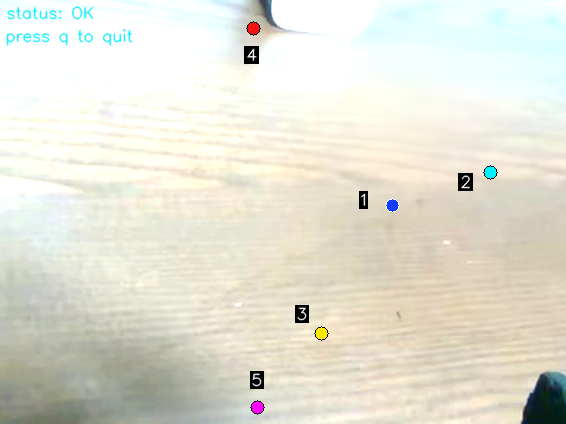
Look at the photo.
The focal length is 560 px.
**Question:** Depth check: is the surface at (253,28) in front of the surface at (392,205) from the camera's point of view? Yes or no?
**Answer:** no

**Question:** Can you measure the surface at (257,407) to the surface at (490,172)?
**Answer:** 26.2 centimetres

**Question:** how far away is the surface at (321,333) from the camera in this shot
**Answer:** Around 27.7 centimetres.

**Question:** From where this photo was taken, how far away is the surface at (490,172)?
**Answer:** Close to 41.4 centimetres.

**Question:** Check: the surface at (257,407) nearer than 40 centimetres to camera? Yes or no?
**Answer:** yes

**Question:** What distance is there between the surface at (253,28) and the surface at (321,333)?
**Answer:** approx 29.6 centimetres

